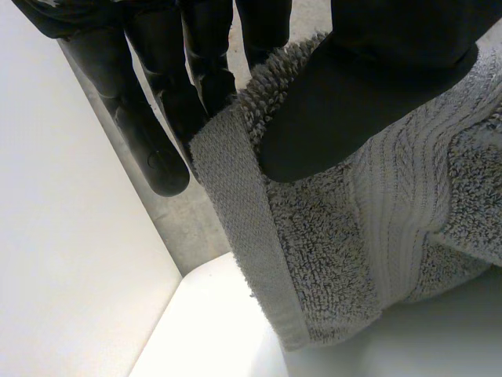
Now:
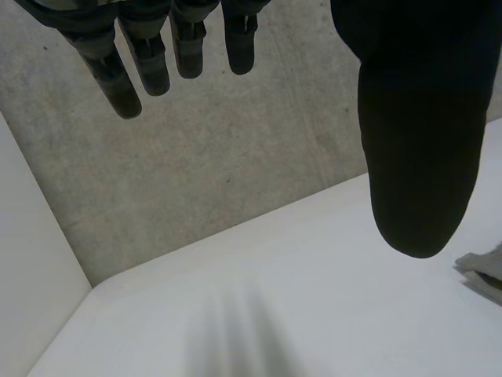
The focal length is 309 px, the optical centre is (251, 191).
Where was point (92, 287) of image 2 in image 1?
[182, 276]
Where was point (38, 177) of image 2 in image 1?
[130, 174]
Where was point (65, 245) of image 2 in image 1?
[156, 236]
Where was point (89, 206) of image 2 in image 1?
[174, 198]
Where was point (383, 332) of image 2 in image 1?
out of view
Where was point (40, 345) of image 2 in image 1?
[147, 327]
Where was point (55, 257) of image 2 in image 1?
[149, 247]
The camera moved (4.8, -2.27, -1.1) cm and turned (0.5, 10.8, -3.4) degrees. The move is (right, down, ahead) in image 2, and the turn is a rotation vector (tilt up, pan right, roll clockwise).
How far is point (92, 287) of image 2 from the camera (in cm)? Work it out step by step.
Same point in image 1: (182, 276)
Lens distortion: small
Corrected for the turn = (182, 276) rotated by (-0.5, -10.8, 3.4) degrees = (112, 278)
Parallax in x = 112 - 92 = 20 px
Pixels from centre = 112 - 251 = -139 px
Depth = (focal length × move right - pixels from centre × move ahead) / parallax = (309 × 4.8 - (-139) × (-1.1)) / 20 = (1483.2 - 152.9) / 20 = 1330.3 / 20 = 66.5 cm
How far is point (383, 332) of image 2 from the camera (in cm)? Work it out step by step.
Same point in image 1: out of view, so can't triangulate
Estimated depth ≈ 27.9 cm
